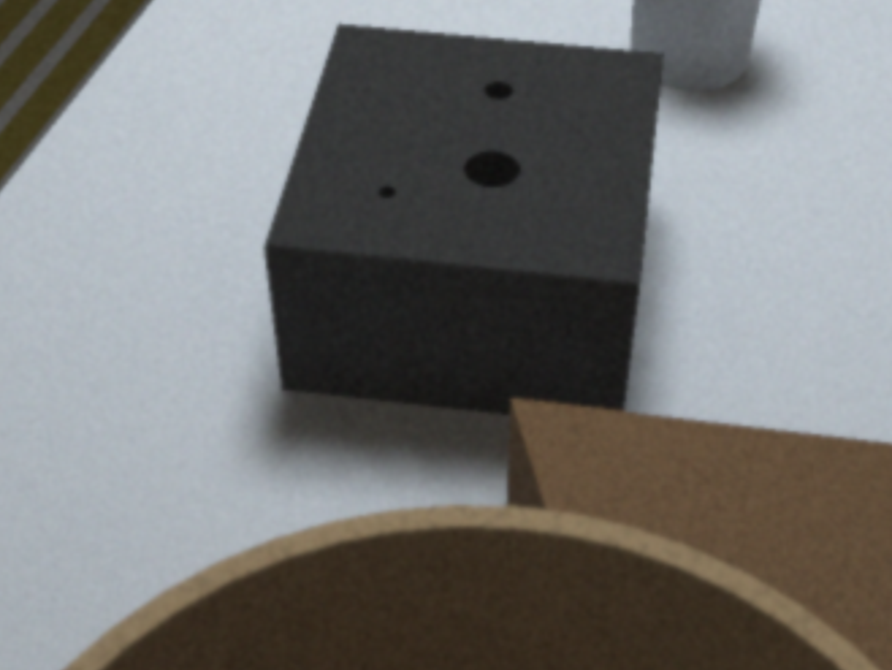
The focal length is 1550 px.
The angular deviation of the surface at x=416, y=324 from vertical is 0 degrees.
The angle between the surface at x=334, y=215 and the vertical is 90 degrees.
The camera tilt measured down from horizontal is 45 degrees.
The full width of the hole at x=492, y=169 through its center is 1.3 cm.
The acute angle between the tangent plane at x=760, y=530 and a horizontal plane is 22 degrees.
